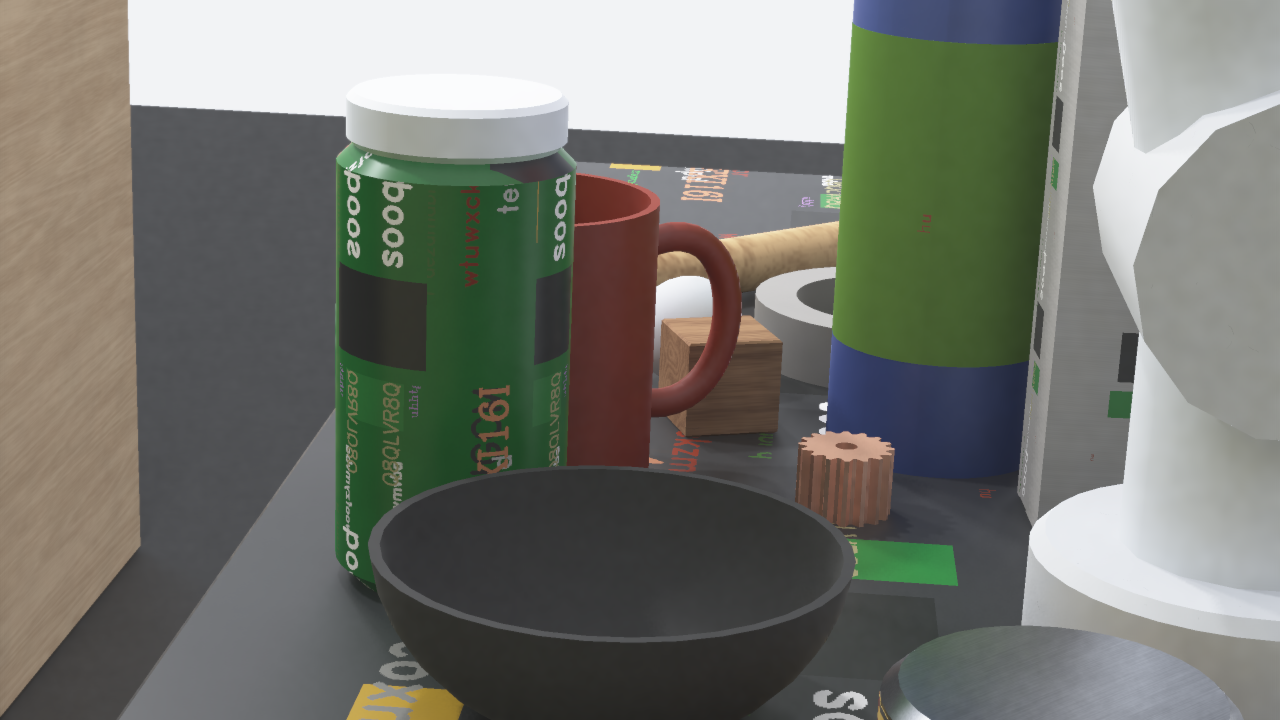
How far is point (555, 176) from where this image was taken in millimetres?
637

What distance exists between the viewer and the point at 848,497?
28.96 inches

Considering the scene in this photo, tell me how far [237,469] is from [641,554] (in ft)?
7.780

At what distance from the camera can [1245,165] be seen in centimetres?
55.8

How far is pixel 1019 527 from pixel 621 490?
16.2 cm

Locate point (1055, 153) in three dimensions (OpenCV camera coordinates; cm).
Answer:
(13.2, -6.6, 72.8)

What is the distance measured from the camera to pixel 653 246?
73.2cm

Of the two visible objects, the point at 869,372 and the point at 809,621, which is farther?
the point at 869,372

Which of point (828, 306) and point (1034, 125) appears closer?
point (1034, 125)

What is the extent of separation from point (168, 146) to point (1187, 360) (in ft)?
14.906

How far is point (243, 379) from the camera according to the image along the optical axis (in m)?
3.334

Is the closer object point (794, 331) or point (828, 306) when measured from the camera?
point (794, 331)

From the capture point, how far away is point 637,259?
2.368 feet

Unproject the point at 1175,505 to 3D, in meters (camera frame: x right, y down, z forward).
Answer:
(0.143, 0.039, 0.609)

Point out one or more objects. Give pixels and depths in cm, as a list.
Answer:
- bowl [609, 584]: 64.2 cm
- block [739, 384]: 81.9 cm

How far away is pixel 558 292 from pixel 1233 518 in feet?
0.640

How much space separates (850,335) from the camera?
0.794 m

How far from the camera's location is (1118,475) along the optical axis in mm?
729
